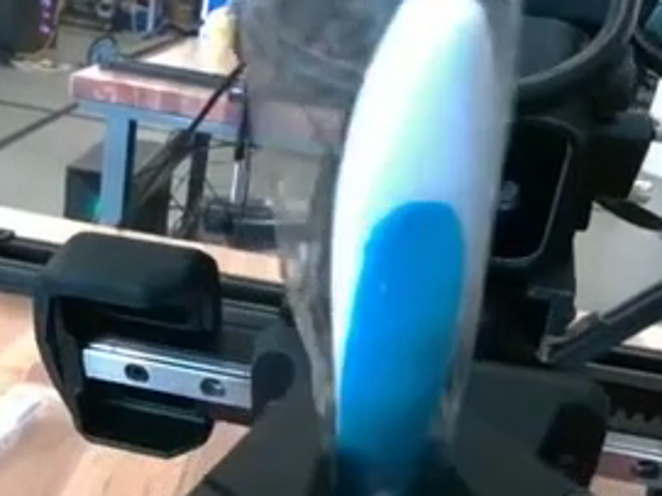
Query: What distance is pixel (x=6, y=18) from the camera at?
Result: 477 centimetres
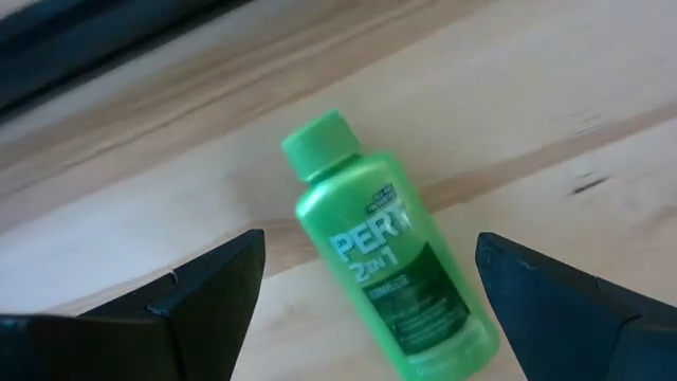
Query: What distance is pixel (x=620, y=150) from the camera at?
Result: 12 centimetres
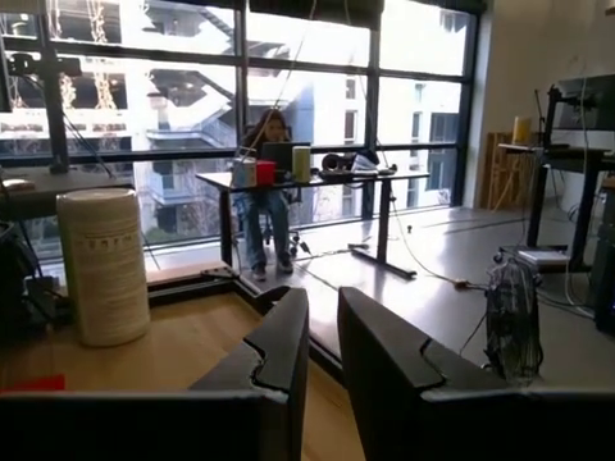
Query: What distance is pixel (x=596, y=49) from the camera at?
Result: 440 centimetres
